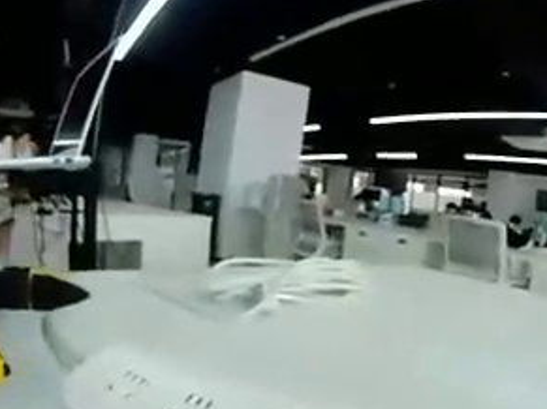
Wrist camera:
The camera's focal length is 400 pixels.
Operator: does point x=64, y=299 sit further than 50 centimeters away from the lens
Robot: Nope
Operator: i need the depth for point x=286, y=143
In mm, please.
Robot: 4822 millimeters
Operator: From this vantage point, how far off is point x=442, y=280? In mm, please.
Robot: 787 millimeters
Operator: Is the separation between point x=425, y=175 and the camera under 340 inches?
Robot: Yep
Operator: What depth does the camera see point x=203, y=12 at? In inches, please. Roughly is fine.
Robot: 146 inches
